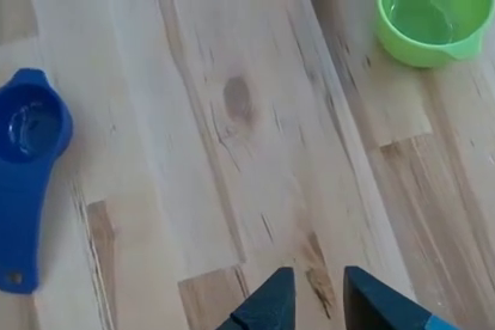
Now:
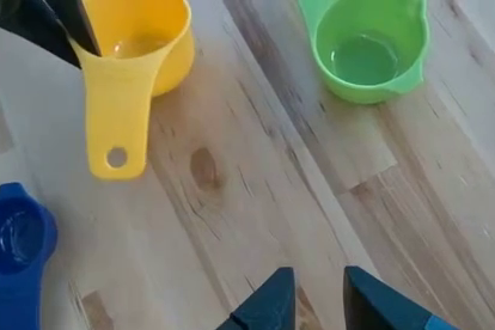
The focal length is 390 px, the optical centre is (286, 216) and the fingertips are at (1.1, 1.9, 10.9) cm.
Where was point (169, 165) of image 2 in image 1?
[201, 87]
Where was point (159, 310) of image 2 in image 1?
[166, 231]
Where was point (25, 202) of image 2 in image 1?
[45, 92]
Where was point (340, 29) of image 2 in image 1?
out of view
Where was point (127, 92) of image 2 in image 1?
out of view
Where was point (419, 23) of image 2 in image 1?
out of view
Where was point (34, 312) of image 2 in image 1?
[36, 210]
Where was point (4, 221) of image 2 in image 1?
[18, 108]
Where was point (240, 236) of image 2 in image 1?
[263, 173]
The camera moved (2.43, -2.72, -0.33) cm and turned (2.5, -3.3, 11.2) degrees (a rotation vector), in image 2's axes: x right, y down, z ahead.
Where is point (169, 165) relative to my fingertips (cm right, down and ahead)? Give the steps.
Same point in image 1: (201, 87)
Lens distortion: small
With the camera's turn undone = (201, 87) rotated by (-2.5, 3.3, -11.2) degrees = (204, 123)
Shift in y = 123 − 165 = -42 px
Pixels from centre = 123 − 216 = -93 px
Depth = (focal length × move down − pixels from centre × move ahead) ÷ shift = (390 × (-2.72) − (-93) × (-0.33)) ÷ (-42) = (-1060.8 − 30.69) ÷ (-42) = -1091.49 ÷ (-42) = 26.0 cm
Right of the camera = (x − centre x) × depth ÷ focal length = (169 − 286) × 26.0 ÷ 390 = -7.8 cm
Down from the camera = (y − centre y) × depth ÷ focal length = (165 − 216) × 26.0 ÷ 390 = -3.4 cm
From the fingertips = (right, down, depth) − fingertips = (-7.8, -3.4, 26.0) − (1.1, 1.9, 10.9) = (-8.9, -5.3, 15.1) cm
Between the fingers? no
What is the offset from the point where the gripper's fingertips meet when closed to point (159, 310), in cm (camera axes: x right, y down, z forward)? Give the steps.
Same point in image 1: (166, 231)
Lens distortion: small
With the camera's turn undone = (166, 231) rotated by (-2.5, 3.3, -11.2) degrees = (196, 268)
Shift in y = 268 − 310 = -42 px
Pixels from centre = 268 − 216 = 52 px
Depth = (focal length × move down − pixels from centre × move ahead) ÷ shift = (390 × (-2.72) − 52 × (-0.33)) ÷ (-42) = (-1060.8 − (-17.16)) ÷ (-42) = -1043.64 ÷ (-42) = 24.8 cm
Right of the camera = (x − centre x) × depth ÷ focal length = (159 − 286) × 24.8 ÷ 390 = -8.1 cm
Down from the camera = (y − centre y) × depth ÷ focal length = (310 − 216) × 24.8 ÷ 390 = 6.0 cm
From the fingertips = (right, down, depth) − fingertips = (-8.1, 6.0, 24.8) − (1.1, 1.9, 10.9) = (-9.2, 4.1, 13.9) cm
Between the fingers? no
